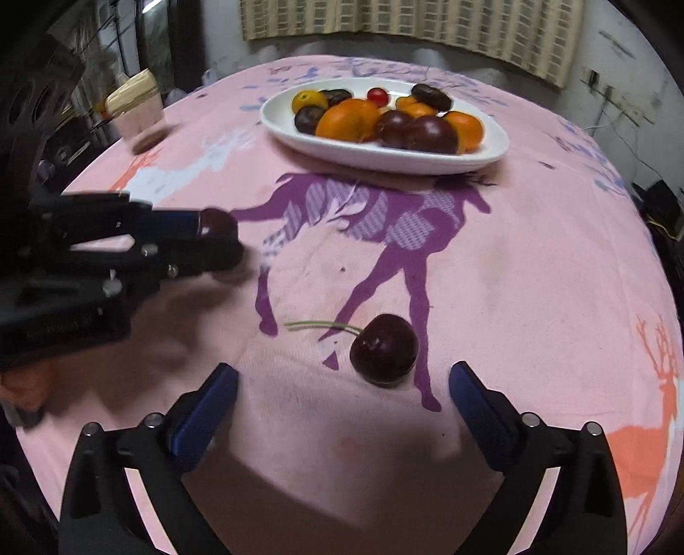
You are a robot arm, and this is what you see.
Distance from the white plate at [276, 112] to the pink cloth at [526, 268]?
27.1 centimetres
Compared to 6 centimetres, is the dark cherry at [383, 353] wider?
no
Let me know the depth of the dark cherry at [383, 353].
9.7 centimetres
As seen in the photo, which lies farther from the camera: the white plate at [276, 112] or the pink cloth at [526, 268]?
the white plate
